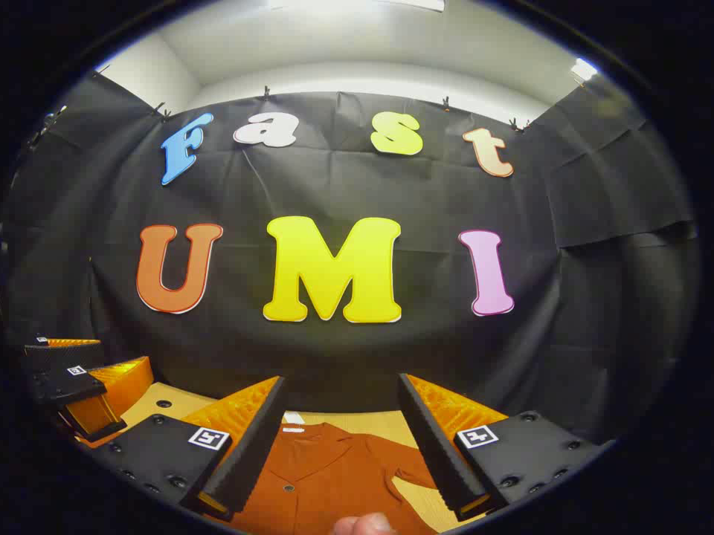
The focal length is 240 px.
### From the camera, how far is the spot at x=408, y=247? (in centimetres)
About 64.8 cm.

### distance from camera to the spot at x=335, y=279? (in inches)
About 23.7 in.

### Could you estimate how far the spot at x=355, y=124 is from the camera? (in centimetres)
About 73.2 cm.

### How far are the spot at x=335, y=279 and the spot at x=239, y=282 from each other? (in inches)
About 10.2 in.

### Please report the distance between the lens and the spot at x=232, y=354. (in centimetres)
About 54.8 cm.

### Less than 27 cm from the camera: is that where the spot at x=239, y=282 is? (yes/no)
No.

